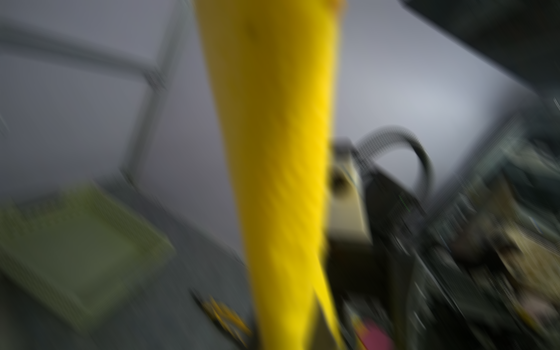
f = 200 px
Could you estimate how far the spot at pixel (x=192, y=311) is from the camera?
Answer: 51.6 centimeters.
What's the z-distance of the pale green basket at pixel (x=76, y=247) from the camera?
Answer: 48.3 centimeters.
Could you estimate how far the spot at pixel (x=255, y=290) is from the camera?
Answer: 6.1 centimeters.
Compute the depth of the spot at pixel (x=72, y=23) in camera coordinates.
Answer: 42.4 centimeters.
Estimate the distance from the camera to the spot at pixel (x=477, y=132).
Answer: 59.8 centimeters.
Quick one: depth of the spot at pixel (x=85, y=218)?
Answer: 54.8 centimeters.
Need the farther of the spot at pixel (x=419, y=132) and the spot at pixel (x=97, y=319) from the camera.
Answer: The spot at pixel (x=419, y=132).
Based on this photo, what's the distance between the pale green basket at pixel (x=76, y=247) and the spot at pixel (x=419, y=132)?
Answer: 99.5 centimeters.
